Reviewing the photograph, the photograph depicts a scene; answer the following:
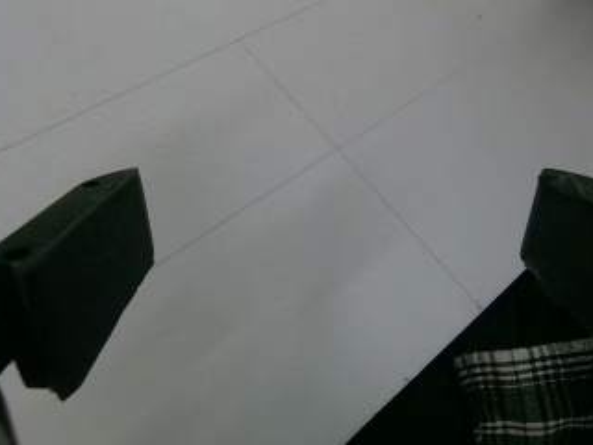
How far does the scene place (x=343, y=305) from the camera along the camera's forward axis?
0.181m

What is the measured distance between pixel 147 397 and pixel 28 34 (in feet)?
0.678

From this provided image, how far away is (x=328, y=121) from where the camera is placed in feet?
0.725

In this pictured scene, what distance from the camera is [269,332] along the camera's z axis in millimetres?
174

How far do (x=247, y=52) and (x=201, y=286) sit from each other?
0.140 metres

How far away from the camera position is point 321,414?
0.163 m

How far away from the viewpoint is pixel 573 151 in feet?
0.748

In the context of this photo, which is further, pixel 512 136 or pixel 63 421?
pixel 512 136

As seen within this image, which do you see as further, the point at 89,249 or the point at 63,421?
the point at 63,421

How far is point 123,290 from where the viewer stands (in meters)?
0.085

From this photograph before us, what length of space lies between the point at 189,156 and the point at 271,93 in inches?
2.33

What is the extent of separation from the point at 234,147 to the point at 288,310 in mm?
88

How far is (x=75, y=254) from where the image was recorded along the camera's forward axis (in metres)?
0.070

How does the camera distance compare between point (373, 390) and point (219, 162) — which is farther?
point (219, 162)

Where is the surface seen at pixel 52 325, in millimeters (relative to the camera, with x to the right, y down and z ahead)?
(-39, 16, 65)

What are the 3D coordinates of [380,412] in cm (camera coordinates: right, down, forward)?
(3.5, 7.9, 16.6)

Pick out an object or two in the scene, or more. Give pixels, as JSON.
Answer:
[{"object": "plaid sleeve", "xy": [547, 388]}]

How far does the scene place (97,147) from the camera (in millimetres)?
203
